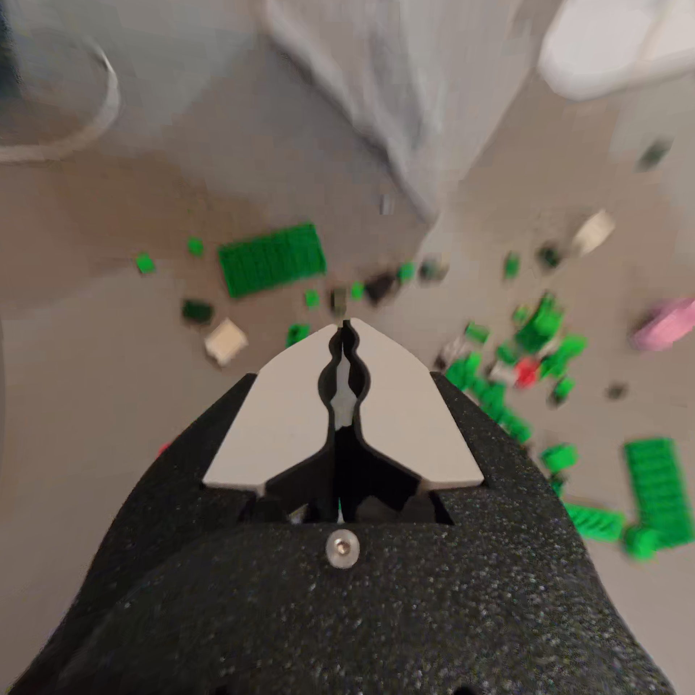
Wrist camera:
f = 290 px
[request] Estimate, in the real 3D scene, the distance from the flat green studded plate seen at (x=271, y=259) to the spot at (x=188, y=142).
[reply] 10.4 centimetres.
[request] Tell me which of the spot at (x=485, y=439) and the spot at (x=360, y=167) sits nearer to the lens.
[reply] The spot at (x=485, y=439).
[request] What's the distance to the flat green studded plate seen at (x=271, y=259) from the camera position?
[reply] 19.0 centimetres.
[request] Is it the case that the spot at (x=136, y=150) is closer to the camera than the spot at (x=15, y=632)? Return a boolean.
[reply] False
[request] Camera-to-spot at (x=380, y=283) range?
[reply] 19.1 centimetres.
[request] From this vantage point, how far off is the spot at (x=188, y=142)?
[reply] 20.1 centimetres.
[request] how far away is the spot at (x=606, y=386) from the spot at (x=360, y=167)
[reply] 23.1 centimetres.
